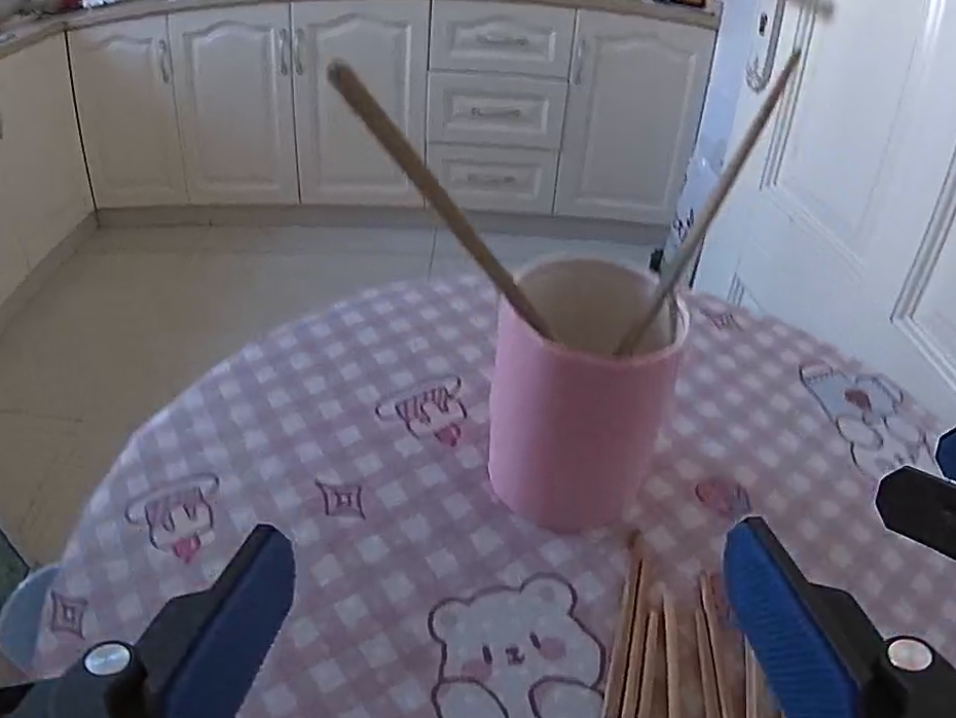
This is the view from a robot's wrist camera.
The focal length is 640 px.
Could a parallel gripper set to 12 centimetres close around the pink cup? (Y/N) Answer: Y
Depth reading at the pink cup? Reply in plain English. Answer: From the lens, the pink cup is about 25.2 centimetres away.
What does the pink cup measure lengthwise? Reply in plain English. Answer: Physically, the pink cup is about 12.9 centimetres in length.
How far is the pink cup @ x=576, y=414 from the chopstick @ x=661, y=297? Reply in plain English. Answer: Going straight from the pink cup @ x=576, y=414 to the chopstick @ x=661, y=297 covers 6.3 centimetres.
